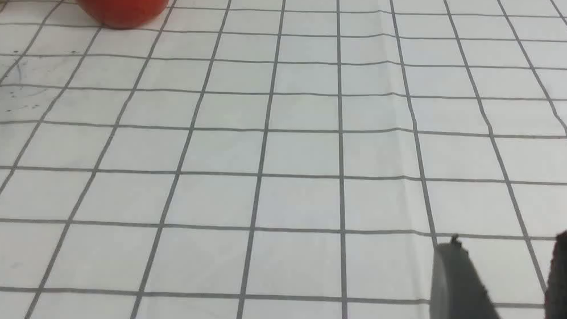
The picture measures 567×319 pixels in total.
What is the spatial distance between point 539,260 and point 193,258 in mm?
163

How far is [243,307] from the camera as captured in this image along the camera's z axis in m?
0.231

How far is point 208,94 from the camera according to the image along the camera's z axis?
34.7cm

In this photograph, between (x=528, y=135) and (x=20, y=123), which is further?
(x=20, y=123)

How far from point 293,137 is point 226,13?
166 millimetres

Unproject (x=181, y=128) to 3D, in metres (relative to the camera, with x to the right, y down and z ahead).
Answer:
(-0.063, -0.019, 0.324)

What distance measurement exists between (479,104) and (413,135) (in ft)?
0.172

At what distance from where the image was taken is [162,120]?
0.331 metres

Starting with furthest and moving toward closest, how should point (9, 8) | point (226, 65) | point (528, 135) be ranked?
point (9, 8), point (226, 65), point (528, 135)

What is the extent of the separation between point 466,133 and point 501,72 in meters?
0.070

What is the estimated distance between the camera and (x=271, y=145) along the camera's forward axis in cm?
30.6

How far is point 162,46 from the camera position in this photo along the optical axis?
15.63 inches

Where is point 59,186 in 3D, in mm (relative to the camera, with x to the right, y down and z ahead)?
(-124, 15, 295)

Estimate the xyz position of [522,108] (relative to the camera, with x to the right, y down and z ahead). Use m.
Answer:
(0.148, -0.032, 0.313)

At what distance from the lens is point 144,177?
295 millimetres

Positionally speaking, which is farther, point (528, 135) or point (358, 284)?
point (528, 135)

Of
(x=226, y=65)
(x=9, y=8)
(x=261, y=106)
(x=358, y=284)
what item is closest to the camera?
(x=358, y=284)

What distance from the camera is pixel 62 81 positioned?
371mm

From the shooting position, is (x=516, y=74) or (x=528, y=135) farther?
(x=516, y=74)

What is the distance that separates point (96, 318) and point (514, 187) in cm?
21.5

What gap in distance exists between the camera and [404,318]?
0.221m

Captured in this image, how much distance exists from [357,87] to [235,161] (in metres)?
0.101

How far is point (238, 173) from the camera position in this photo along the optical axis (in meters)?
0.291
